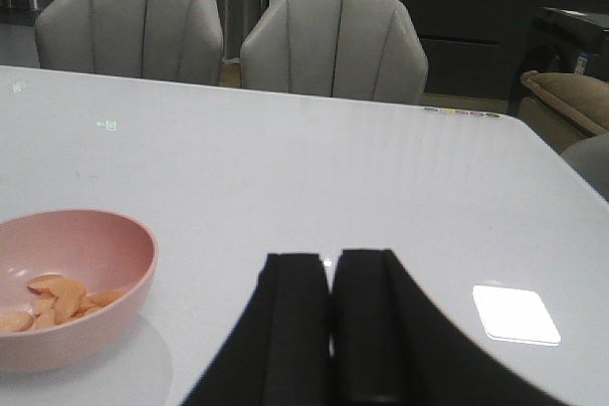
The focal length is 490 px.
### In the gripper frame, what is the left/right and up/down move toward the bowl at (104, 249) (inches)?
6.6 inches to the left and 5.2 inches down

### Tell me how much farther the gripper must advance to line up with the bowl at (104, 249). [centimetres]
23.1 centimetres

